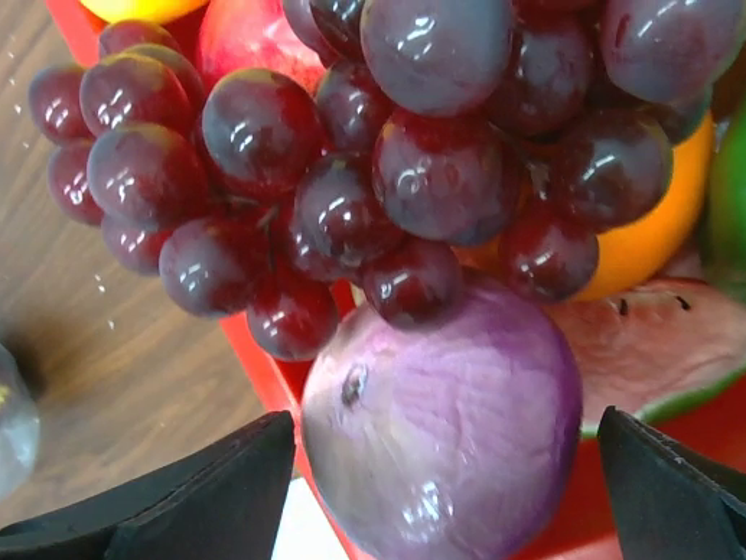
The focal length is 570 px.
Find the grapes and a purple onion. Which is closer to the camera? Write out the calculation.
Grapes: pixel (397, 160), depth ≈ 8.4 cm
Purple onion: pixel (439, 449), depth ≈ 11.7 cm
Depths: 8.4 < 11.7
Closer: grapes
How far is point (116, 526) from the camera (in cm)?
7.5
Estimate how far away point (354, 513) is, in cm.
12.9
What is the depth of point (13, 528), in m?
0.074
